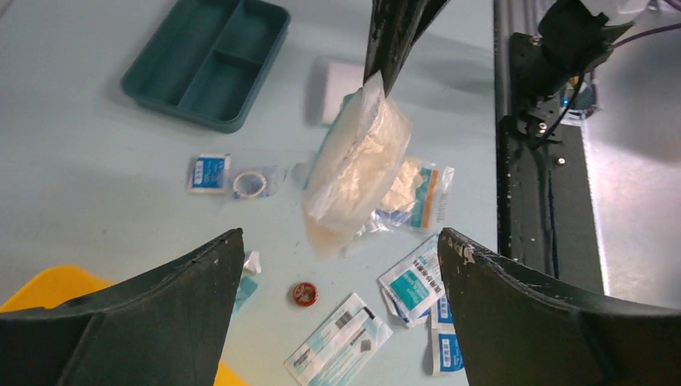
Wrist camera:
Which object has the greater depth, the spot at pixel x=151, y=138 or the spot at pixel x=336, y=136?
spot at pixel x=151, y=138
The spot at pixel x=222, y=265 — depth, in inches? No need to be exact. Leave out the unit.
5
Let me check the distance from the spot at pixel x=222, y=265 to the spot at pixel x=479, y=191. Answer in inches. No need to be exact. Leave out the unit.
16
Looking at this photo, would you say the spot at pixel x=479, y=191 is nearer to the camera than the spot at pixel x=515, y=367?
no
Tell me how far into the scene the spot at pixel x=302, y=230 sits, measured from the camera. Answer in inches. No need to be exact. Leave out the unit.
16
